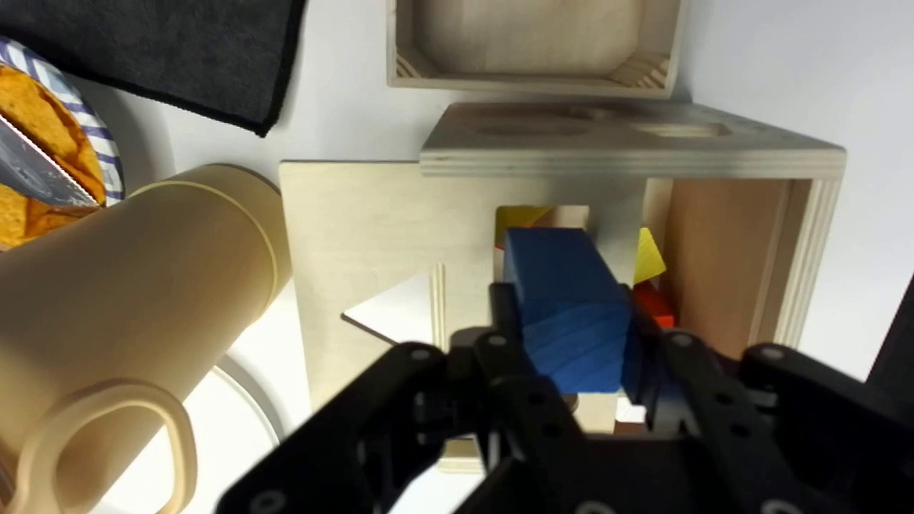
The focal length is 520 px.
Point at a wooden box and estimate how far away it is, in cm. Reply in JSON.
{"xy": [582, 47], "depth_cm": 28.9}
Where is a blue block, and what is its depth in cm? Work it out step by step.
Pixel: (573, 298)
Edge pixels: (520, 310), (632, 310)
Apparent size = 632 - 520 = 112 px
Real size ≈ 3.0 cm
Depth = focal length × real size / apparent size = 520 × 3.0 / 112 = 13.9 cm
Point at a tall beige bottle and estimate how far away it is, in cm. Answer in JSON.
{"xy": [134, 291], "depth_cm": 20.0}
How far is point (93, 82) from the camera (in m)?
0.31
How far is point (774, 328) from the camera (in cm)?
20.1
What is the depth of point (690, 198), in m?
0.28
